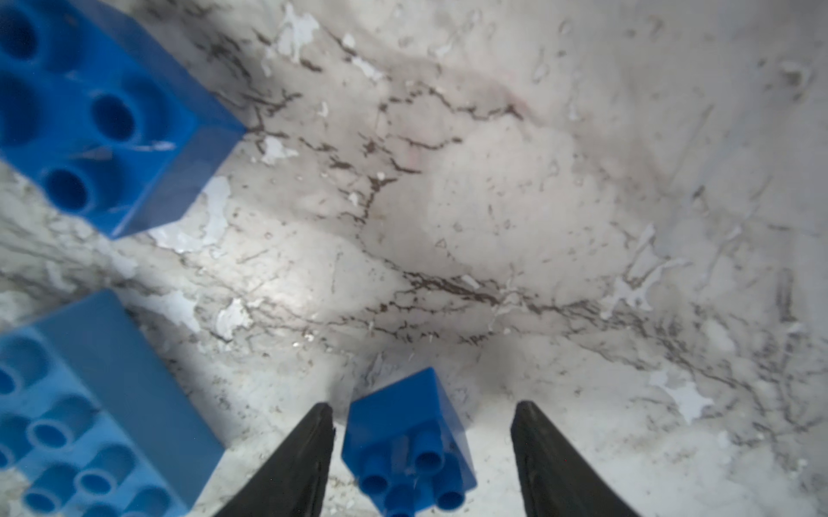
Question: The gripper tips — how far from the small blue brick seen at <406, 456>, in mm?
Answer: That's about 17 mm.

